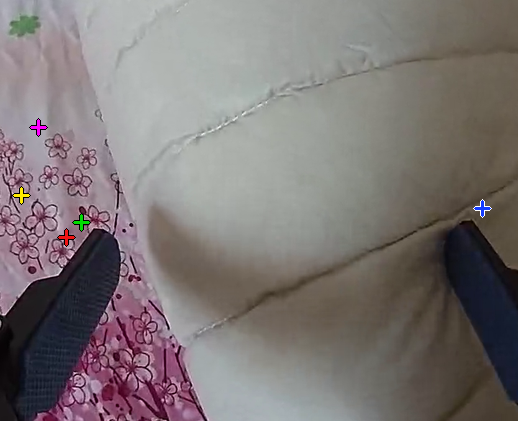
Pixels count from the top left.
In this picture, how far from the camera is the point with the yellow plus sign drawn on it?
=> 0.185 metres
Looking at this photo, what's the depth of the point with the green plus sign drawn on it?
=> 0.190 metres
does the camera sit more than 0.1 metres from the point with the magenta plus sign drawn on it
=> yes
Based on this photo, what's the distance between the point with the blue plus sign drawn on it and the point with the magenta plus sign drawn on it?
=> 0.204 metres
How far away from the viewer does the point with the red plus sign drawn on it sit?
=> 0.184 metres
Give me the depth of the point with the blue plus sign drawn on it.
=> 0.117 metres
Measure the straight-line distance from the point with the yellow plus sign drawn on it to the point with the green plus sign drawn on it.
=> 0.032 metres
